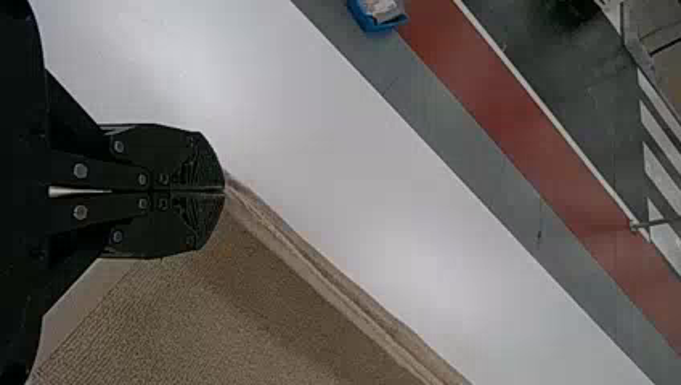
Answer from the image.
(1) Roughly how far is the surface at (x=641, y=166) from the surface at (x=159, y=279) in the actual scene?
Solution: 455.9 centimeters.
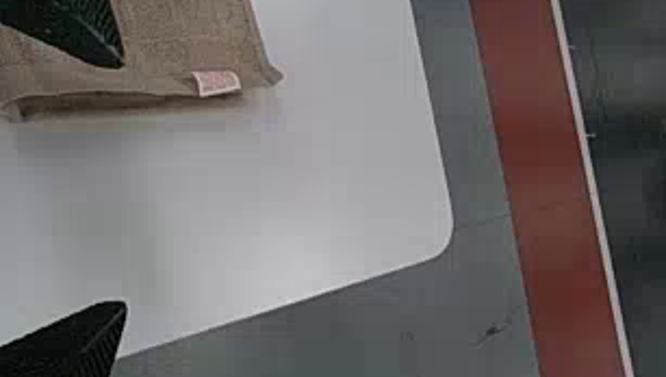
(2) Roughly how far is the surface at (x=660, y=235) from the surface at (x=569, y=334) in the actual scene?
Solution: 150.3 centimeters.
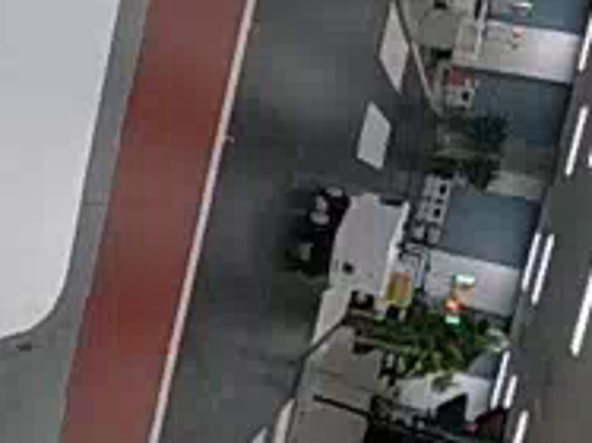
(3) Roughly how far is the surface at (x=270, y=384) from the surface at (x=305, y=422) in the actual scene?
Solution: 177.5 centimeters.
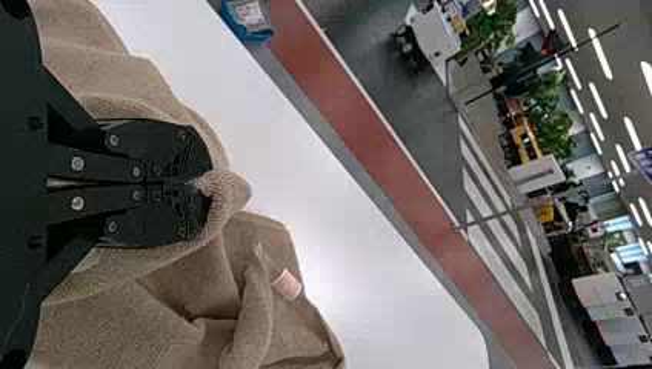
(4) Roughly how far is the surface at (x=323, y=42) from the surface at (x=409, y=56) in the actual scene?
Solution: 241.7 centimeters.
